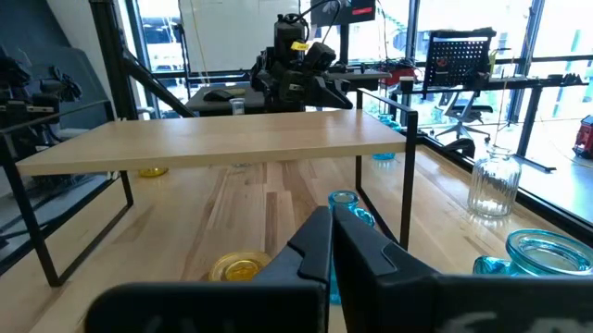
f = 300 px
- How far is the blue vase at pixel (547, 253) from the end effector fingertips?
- around 16.3 cm
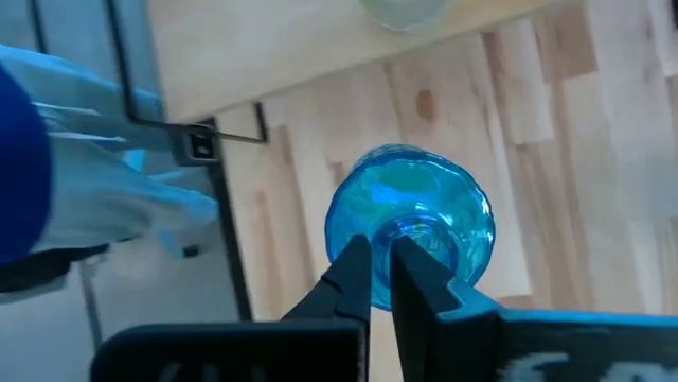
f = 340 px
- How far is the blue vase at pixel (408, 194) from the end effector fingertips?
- around 2.1 cm
